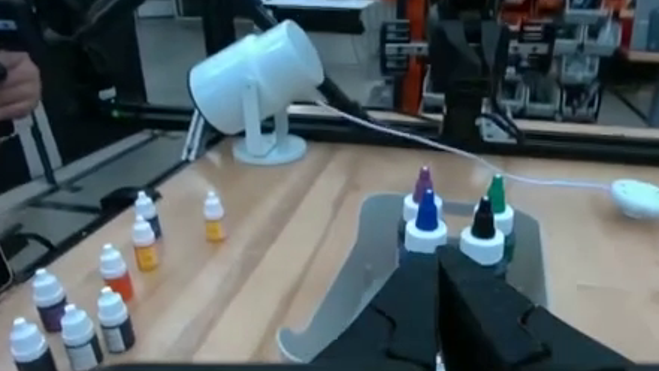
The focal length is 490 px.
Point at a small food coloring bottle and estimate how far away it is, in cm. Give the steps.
Pixel: (114, 273)
Opposite edges: (103, 247), (128, 301)
Span in pixels = √((128 - 103)² + (301 - 247)²) = 60 px
Real span ≈ 4.9 cm
Depth = focal length × real span / span in pixels = 490 × 4.9 / 60 = 40.0 cm
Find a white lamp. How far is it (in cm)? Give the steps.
Pixel: (260, 74)
Opposite edges: (235, 44), (300, 157)
Span in pixels = √((300 - 235)² + (157 - 44)²) = 130 px
Real span ≈ 17.0 cm
Depth = focal length × real span / span in pixels = 490 × 17.0 / 130 = 64.1 cm
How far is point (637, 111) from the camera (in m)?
3.01
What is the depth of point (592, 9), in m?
1.96
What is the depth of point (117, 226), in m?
0.50
